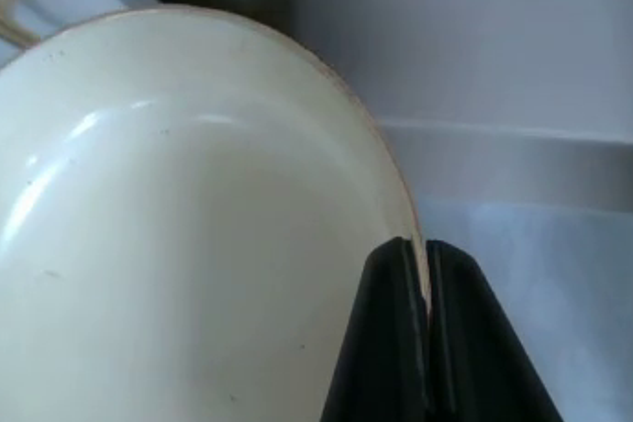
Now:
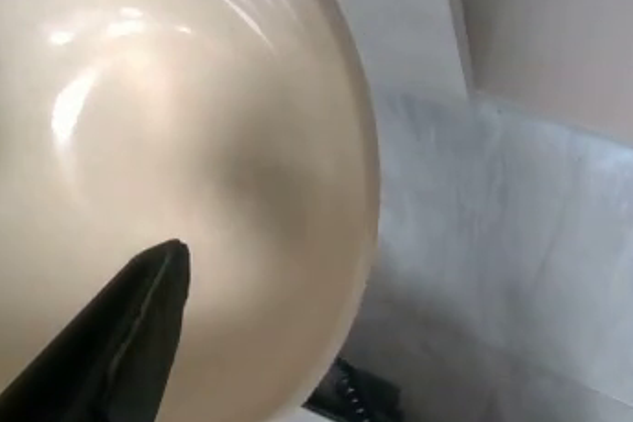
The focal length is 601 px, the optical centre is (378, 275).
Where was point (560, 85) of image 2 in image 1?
[418, 175]
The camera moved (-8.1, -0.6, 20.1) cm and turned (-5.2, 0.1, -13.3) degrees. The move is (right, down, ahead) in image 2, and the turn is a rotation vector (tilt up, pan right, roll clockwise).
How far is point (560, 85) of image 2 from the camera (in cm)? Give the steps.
Same point in image 1: (418, 175)
Lens distortion: small
Corrected for the turn = (418, 175) rotated by (5.2, -0.1, 13.3) degrees = (446, 131)
Shift in x = 446 − 560 = -114 px
Pixels from centre = 446 − 378 = 68 px
Depth = (focal length × move right − pixels from centre × move ahead) ÷ shift = (601 × (-8.1) − 68 × 20.1) ÷ (-114) = (-4868.1 − 1366.8) ÷ (-114) = -6234.9 ÷ (-114) = 54.7 cm
